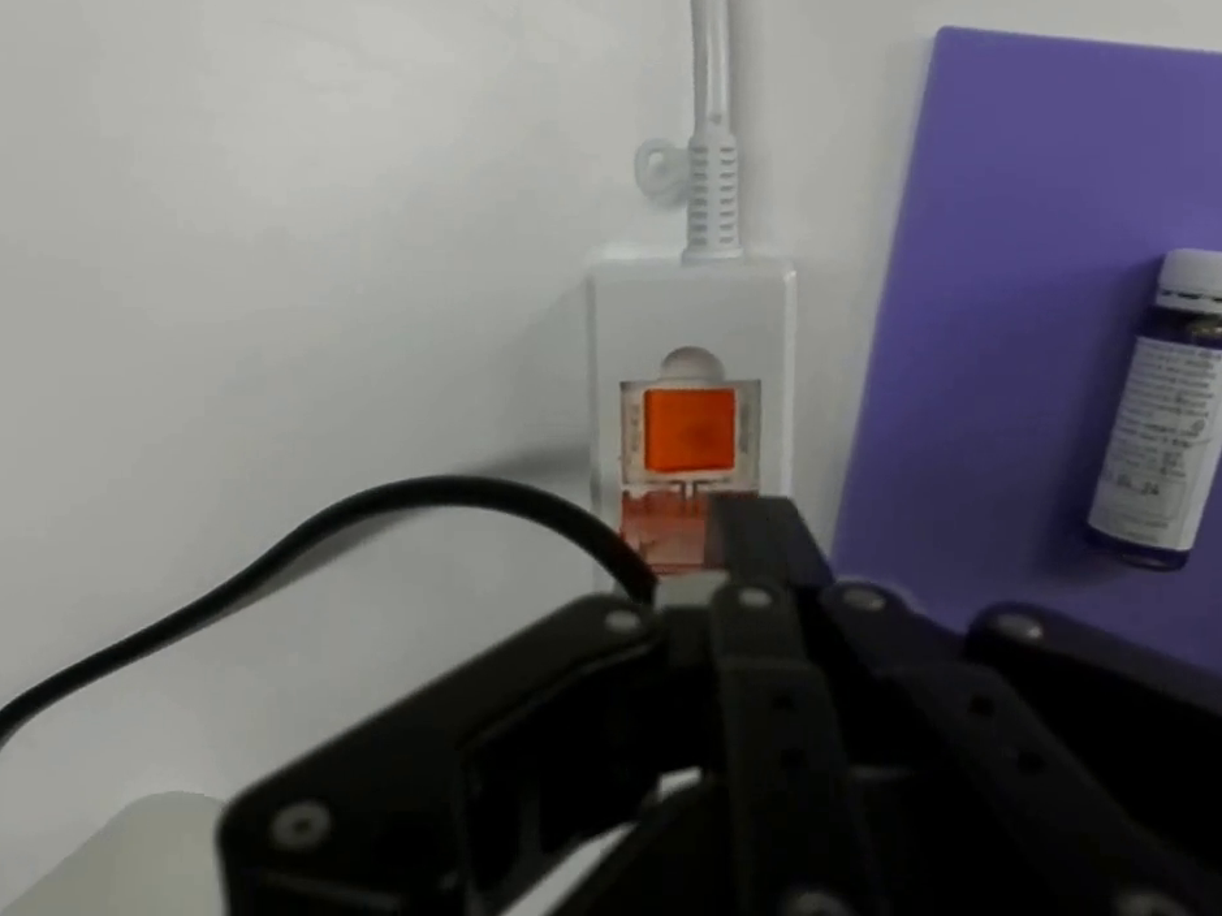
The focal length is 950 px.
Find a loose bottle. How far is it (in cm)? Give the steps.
Position in the image: (1178, 409)
Endpoints: (1136, 551), (1220, 253)
Span in the image = √((1220 - 1136)² + (551 - 253)²) = 310 px
True span ≈ 7.4 cm
Distance = focal length · true span / span in the image = 950 · 7.4 / 310 = 22.7 cm
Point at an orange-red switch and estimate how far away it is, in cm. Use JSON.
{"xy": [691, 431], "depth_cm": 22.8}
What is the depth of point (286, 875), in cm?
8.0
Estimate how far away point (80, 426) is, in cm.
28.3
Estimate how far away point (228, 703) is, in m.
0.300
